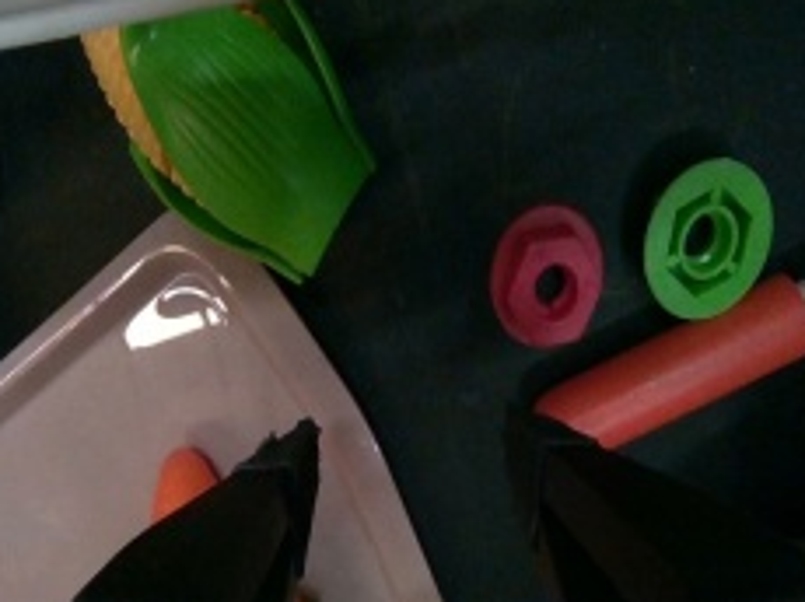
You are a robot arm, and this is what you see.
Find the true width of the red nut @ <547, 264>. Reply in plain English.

About 1.2 inches across.

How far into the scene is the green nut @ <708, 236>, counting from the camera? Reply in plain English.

I'd say 6.2 inches.

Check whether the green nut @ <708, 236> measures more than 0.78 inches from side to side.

Yes.

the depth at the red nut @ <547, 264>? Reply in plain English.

About 6.2 inches from the camera.

